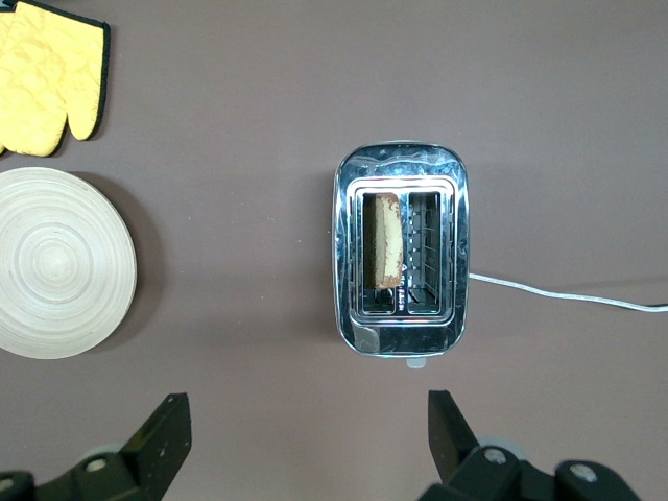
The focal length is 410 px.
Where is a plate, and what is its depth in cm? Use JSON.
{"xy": [68, 263], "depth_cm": 65.3}
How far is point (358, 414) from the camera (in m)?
0.671
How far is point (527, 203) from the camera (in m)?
0.624
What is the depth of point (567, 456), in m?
0.662
